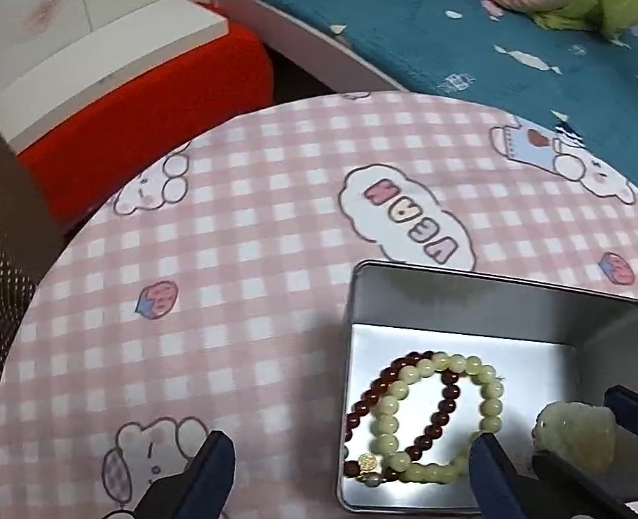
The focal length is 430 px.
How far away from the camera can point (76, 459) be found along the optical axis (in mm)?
179

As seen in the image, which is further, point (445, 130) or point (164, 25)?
point (164, 25)

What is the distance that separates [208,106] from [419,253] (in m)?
0.95

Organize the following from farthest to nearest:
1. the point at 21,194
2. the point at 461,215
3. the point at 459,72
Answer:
1. the point at 459,72
2. the point at 21,194
3. the point at 461,215

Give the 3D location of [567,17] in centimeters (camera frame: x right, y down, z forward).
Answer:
(69.3, -75.3, 95.9)

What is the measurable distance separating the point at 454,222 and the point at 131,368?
20.6 centimetres

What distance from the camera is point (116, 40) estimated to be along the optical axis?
0.91 metres

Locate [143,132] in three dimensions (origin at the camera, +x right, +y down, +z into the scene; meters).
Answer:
(-0.424, -0.320, 0.953)

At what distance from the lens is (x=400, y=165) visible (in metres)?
0.28

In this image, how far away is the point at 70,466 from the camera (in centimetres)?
17.7

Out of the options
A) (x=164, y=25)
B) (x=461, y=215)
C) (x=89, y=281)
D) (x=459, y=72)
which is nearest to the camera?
(x=89, y=281)

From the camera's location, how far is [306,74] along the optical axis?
3.659 feet

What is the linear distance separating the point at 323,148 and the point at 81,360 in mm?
199

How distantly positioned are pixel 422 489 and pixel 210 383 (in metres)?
0.12

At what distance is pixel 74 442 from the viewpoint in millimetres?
183

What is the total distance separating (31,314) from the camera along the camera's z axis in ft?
0.72

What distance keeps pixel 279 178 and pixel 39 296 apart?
16.9 cm

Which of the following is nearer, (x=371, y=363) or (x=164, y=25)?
(x=371, y=363)

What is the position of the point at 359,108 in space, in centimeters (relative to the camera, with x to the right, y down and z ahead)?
(2.8, -11.3, 30.3)

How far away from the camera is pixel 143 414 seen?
0.635 ft

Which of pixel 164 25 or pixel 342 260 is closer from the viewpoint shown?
pixel 342 260

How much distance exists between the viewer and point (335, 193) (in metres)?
0.26

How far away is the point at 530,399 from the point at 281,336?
13.7cm
